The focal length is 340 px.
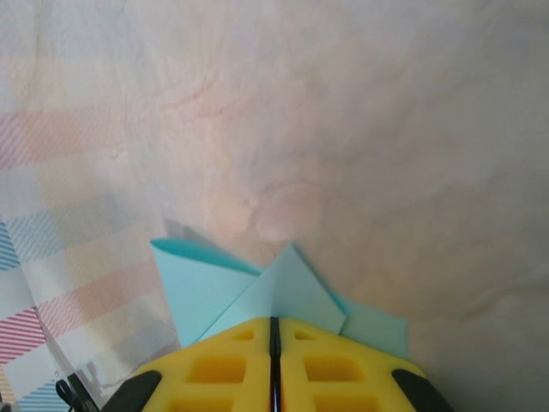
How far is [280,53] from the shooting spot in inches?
2.59

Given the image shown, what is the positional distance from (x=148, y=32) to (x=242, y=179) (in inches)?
2.02

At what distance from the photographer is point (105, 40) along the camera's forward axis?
0.11 metres

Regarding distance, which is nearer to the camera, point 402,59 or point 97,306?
point 402,59

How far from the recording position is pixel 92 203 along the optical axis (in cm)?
18.0

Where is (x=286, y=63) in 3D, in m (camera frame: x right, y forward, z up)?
(0.003, 0.066, 0.028)

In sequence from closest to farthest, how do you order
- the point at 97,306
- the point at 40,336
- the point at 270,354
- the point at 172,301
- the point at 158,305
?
the point at 270,354, the point at 172,301, the point at 158,305, the point at 97,306, the point at 40,336

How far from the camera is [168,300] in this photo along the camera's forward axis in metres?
0.12

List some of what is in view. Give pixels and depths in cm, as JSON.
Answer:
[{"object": "table", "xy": [361, 129], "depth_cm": 5.9}, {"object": "checked wall", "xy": [60, 223], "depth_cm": 25.2}]

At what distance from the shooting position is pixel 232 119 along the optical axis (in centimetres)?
8.1

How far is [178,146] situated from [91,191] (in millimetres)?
99

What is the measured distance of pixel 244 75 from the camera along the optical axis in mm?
74

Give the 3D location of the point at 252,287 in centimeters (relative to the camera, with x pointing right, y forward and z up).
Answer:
(-0.5, 9.4, -2.2)

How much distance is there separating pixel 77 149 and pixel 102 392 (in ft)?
1.04

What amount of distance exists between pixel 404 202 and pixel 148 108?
8.5 cm

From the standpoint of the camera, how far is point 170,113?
0.328 feet

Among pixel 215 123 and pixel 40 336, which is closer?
pixel 215 123

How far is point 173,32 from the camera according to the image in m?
0.09
